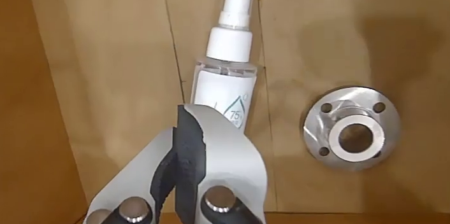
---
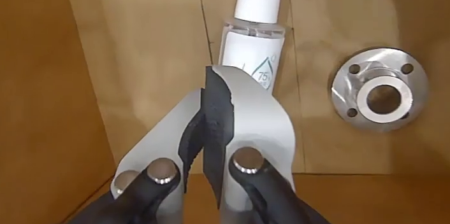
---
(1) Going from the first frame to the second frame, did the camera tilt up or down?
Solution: down
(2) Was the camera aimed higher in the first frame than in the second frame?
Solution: yes
